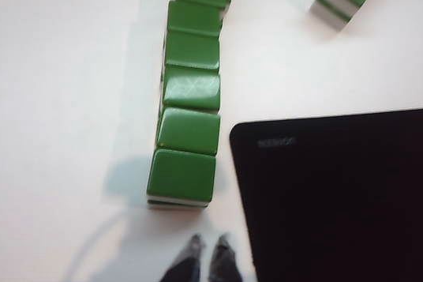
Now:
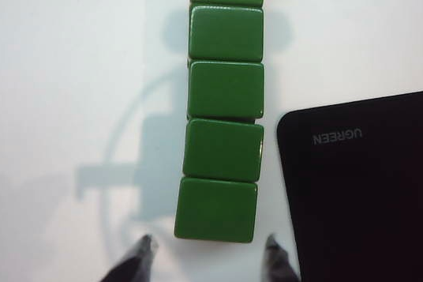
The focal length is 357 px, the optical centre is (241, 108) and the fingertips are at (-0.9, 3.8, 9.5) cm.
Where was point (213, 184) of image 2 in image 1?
[182, 155]
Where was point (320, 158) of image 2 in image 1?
[264, 158]
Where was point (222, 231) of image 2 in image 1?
[187, 190]
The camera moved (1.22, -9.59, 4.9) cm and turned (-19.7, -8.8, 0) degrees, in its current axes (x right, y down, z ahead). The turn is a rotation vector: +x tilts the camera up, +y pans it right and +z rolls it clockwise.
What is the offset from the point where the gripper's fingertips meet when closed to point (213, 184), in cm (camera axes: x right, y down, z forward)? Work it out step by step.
Match in image 1: (182, 155)
Lens distortion: small
Without the rotation = (182, 155) rotated by (19.7, 8.8, 0) degrees = (237, 31)
Parallax in y = 31 - 184 = -153 px
Pixels from centre = 31 - 108 = -77 px
Depth = (focal length · move down - pixels from centre · move ahead) / parallax = (357 · (-9.59) - (-77) · 4.9) / (-153) = (-3423.63 - (-377.3)) / (-153) = -3046.33 / (-153) = 19.9 cm
Right of the camera = (x - centre x) · depth / focal length = (213 - 241) · 19.9 / 357 = -1.6 cm
Down from the camera = (y - centre y) · depth / focal length = (184 - 108) · 19.9 / 357 = 4.2 cm
From the fingertips = (right, down, depth) - fingertips = (-1.6, 4.2, 19.9) - (-0.9, 3.8, 9.5) = (-0.7, 0.4, 10.4) cm
If I closed now, would that point be between the fingertips? no
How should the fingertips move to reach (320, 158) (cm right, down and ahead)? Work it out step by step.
Match in image 1: (264, 158)
Lens distortion: small
Without the rotation = (264, 158) rotated by (19.7, 8.8, 0) degrees = (321, 33)
Parallax in y = 33 - 158 = -125 px
Pixels from centre = 33 - 108 = -75 px
Depth = (focal length · move down - pixels from centre · move ahead) / parallax = (357 · (-9.59) - (-75) · 4.9) / (-125) = (-3423.63 - (-367.5)) / (-125) = -3056.13 / (-125) = 24.4 cm
Right of the camera = (x - centre x) · depth / focal length = (320 - 241) · 24.4 / 357 = 5.4 cm
Down from the camera = (y - centre y) · depth / focal length = (158 - 108) · 24.4 / 357 = 3.4 cm
From the fingertips = (right, down, depth) - fingertips = (5.4, 3.4, 24.4) - (-0.9, 3.8, 9.5) = (6.3, -0.4, 14.9) cm
If I closed now, would that point be between the fingertips? no
